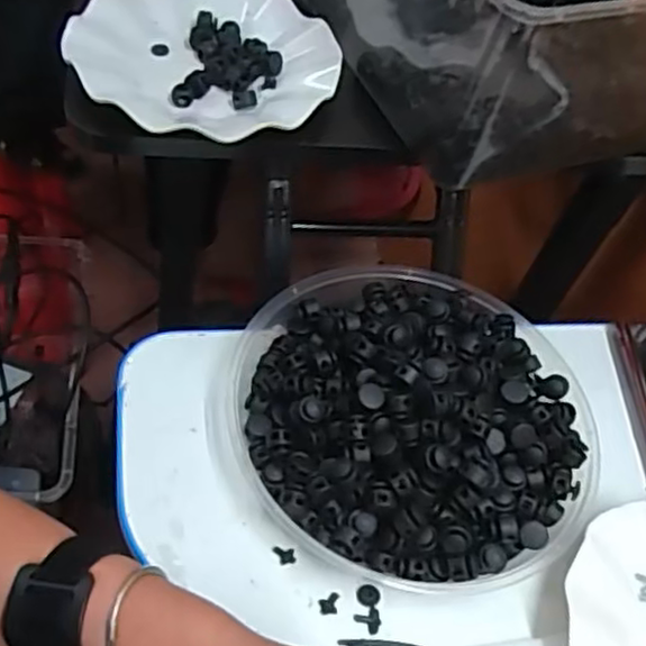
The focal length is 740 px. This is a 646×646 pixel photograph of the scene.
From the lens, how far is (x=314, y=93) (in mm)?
514

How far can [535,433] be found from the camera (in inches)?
18.61

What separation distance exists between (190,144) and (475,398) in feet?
0.809

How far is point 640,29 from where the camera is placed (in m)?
0.629

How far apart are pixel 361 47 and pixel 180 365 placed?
27.9 centimetres

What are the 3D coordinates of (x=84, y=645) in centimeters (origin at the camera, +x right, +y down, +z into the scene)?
(-10.5, 14.3, 31.4)

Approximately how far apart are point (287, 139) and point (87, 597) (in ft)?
1.053

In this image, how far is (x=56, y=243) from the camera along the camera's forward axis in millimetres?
776

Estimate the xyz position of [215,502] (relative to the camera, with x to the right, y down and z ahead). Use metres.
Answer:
(-0.066, 0.111, 0.447)

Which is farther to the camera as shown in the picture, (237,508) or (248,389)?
(248,389)

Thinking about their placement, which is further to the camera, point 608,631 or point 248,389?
point 248,389

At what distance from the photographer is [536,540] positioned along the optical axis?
44.4cm

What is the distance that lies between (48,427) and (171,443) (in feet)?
1.293

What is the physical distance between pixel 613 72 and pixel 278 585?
462 mm

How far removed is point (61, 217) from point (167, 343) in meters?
0.440

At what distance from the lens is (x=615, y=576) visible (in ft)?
1.472

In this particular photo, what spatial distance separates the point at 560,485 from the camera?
0.468 m

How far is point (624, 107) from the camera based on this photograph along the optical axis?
1.754 feet

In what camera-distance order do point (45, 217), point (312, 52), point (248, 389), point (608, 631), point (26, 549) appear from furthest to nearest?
point (45, 217), point (312, 52), point (248, 389), point (608, 631), point (26, 549)

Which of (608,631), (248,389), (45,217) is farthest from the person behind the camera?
(45,217)

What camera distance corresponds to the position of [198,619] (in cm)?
31.5

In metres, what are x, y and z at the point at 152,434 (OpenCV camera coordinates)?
(-0.112, 0.073, 0.474)

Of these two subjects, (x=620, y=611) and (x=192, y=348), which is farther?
(x=192, y=348)
